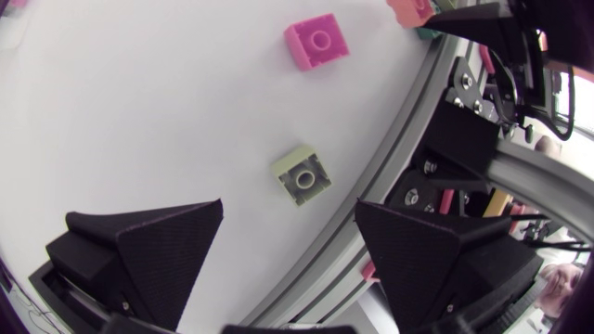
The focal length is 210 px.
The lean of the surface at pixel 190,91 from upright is 90 deg.
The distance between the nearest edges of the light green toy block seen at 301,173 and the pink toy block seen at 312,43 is 2.0 in.
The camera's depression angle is 63 deg.
